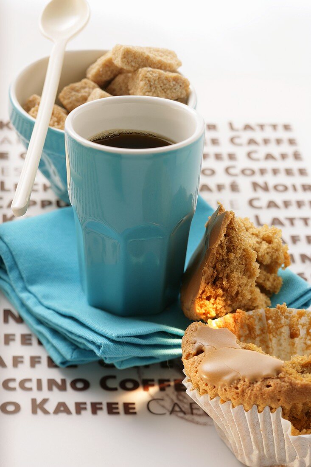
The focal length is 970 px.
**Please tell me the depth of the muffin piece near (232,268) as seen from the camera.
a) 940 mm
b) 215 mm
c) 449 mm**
c

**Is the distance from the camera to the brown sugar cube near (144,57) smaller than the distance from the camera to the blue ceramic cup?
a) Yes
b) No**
b

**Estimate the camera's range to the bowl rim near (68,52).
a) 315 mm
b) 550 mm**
b

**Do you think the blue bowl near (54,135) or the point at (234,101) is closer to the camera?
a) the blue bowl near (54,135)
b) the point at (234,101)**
a

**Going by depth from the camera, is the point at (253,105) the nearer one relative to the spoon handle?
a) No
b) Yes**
a

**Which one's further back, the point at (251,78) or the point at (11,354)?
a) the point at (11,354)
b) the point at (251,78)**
b

